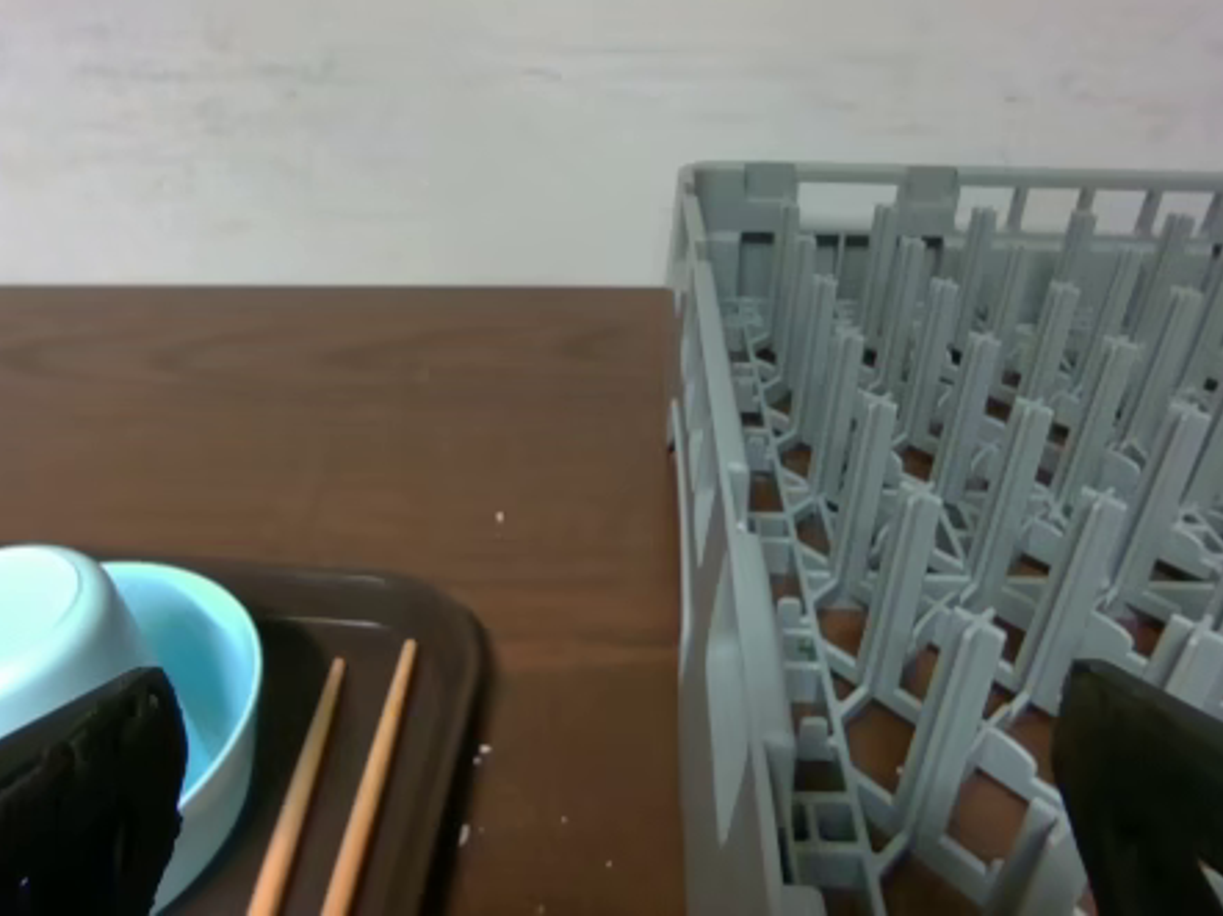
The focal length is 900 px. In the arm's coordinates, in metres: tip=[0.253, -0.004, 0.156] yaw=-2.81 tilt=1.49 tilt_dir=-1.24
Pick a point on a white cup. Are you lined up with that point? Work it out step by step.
White cup: at (6, 635)
Going straight down, the gripper lands: below the picture
Gap right in the picture: about -0.142 m
Gap up in the picture: about 0.092 m
Picture right, in the arm's axes = (cos(yaw), sin(yaw)) = (cos(-2.81), sin(-2.81)) = (-0.946, -0.326)
Picture up, in the arm's axes = (-sin(yaw), cos(yaw)) = (0.326, -0.946)
Move = gap right * picture right + gap up * picture up = -0.142 * (-0.946, -0.326) + 0.092 * (0.326, -0.946) = (0.164, -0.041) m
New position = tip + move = (0.253, -0.004) + (0.164, -0.041) = (0.417, -0.045) m
Distance to move = sqrt(0.164^2 + (-0.041)^2) = 0.169 m
Lined up (within 0.02 m)? 0.169 >= 0.02, so no
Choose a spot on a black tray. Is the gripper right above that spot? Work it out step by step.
Black tray: at (325, 612)
Going straight down, the gripper lands: below the picture
Gap right in the picture: about -0.106 m
Gap up in the picture: about 0.194 m
Picture right, in the arm's axes = (cos(yaw), sin(yaw)) = (cos(-2.81), sin(-2.81)) = (-0.946, -0.326)
Picture up, in the arm's axes = (-sin(yaw), cos(yaw)) = (0.326, -0.946)
Move = gap right * picture right + gap up * picture up = -0.106 * (-0.946, -0.326) + 0.194 * (0.326, -0.946) = (0.164, -0.149) m
New position = tip + move = (0.253, -0.004) + (0.164, -0.149) = (0.417, -0.153) m
Distance to move = sqrt(0.164^2 + (-0.149)^2) = 0.222 m
Lined up (within 0.02 m)? 0.222 >= 0.02, so no
